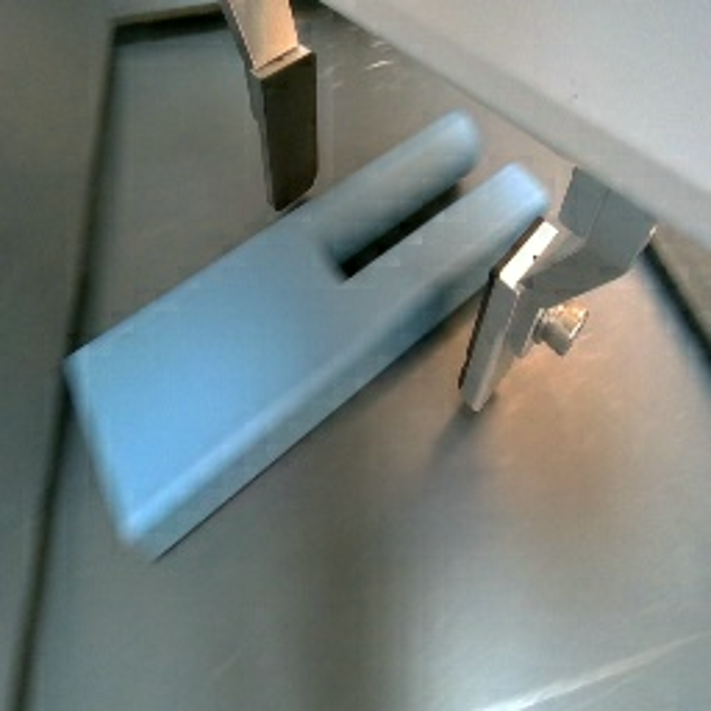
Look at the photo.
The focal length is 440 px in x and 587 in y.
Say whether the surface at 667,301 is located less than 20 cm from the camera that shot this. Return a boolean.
true
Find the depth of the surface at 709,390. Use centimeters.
13.9 cm
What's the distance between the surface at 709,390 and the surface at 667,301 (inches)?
1.1 in
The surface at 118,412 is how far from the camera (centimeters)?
11.5 cm
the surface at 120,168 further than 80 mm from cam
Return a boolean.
true
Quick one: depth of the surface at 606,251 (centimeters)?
9.1 cm
